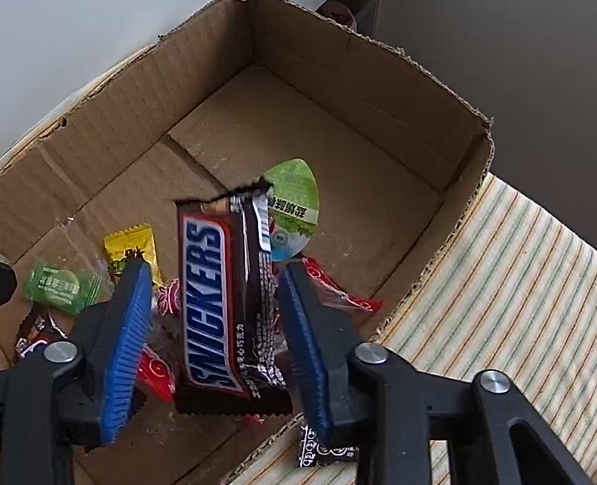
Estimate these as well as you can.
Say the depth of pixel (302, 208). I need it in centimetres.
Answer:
19.4cm
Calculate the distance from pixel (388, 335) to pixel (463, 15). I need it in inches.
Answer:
22.2in
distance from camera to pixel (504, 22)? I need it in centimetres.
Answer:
51.9cm
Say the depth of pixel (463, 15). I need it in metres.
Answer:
0.557m
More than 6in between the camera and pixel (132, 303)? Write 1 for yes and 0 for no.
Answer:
0
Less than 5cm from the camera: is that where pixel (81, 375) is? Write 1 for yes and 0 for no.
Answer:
0
